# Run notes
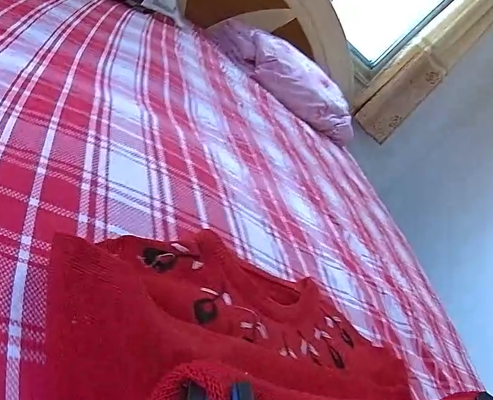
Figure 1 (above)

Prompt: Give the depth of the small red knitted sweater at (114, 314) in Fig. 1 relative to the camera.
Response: Around 19.2 cm.

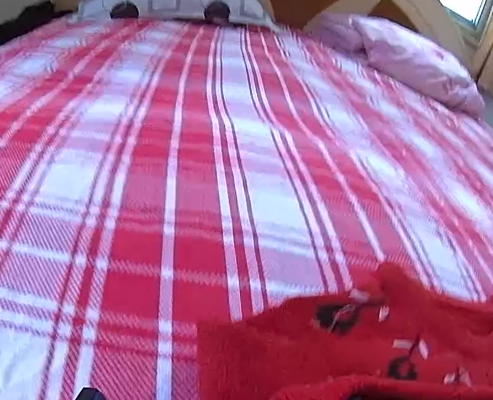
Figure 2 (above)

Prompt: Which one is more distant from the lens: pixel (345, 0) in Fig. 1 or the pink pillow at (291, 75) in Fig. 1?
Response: Looks like pixel (345, 0) in Fig. 1.

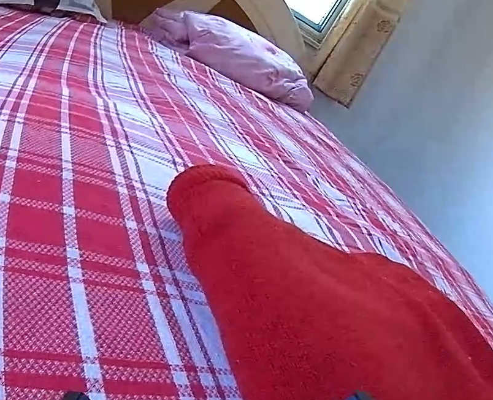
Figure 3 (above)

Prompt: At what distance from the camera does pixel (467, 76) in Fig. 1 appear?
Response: Its depth is about 189.6 cm.

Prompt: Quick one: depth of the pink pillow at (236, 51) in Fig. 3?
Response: It's roughly 117.5 cm from the lens.

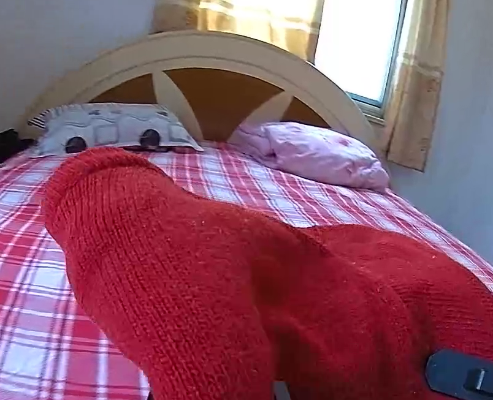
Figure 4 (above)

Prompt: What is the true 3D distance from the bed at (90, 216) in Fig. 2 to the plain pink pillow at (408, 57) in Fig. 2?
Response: Roughly 115.3 cm in a straight line.

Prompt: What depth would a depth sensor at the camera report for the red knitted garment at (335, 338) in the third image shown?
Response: I'd estimate 15.2 cm.

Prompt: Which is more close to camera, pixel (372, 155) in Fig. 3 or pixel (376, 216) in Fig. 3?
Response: Closer: pixel (376, 216) in Fig. 3

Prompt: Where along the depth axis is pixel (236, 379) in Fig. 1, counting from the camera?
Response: 11.2 cm.

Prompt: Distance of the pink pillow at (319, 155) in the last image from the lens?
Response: It's 143.1 cm away.

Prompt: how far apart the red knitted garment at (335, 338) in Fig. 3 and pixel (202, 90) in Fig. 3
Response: I'd say 69.4 cm.

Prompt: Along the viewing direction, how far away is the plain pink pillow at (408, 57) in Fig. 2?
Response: It's 108.5 cm away.

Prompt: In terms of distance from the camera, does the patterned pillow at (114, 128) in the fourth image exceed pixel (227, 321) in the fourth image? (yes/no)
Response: Yes.

